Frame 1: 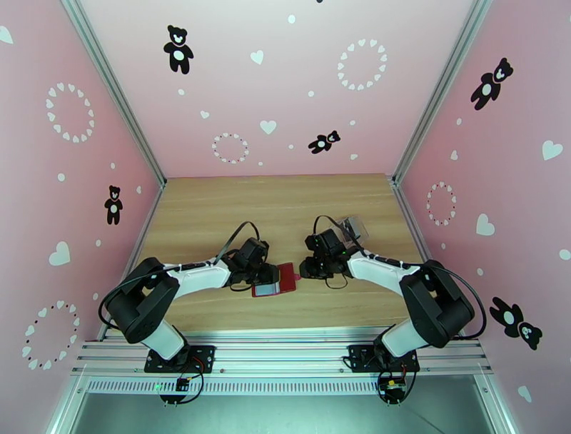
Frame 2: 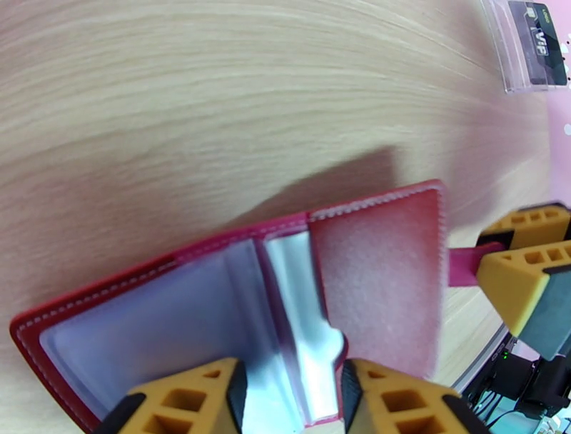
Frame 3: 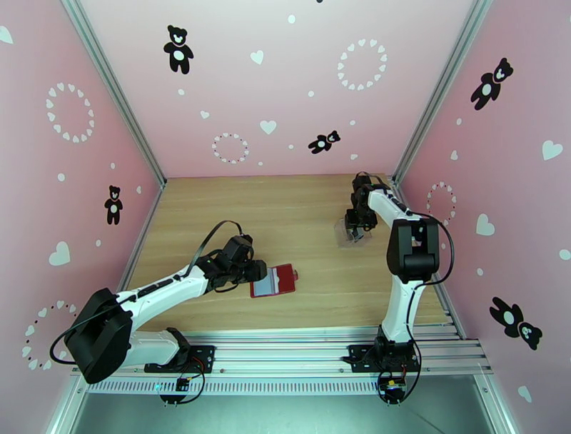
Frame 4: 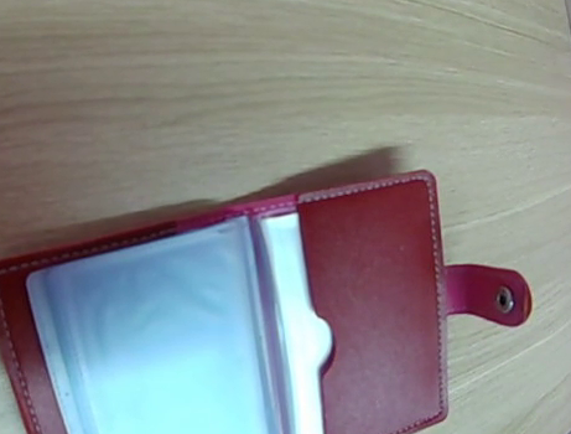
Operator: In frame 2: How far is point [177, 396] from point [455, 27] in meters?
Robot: Estimated: 0.238 m.
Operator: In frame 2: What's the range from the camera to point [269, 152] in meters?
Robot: It's roughly 0.091 m from the lens.
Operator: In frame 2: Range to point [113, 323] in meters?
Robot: Around 0.065 m.
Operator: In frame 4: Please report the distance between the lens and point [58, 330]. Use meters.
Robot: 0.126 m or so.
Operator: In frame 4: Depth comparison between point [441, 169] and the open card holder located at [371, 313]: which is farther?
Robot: Point [441, 169] sits farther back.
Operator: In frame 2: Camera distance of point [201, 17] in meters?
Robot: I'd say 0.070 m.
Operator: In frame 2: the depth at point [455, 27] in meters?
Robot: It's roughly 0.139 m from the lens.
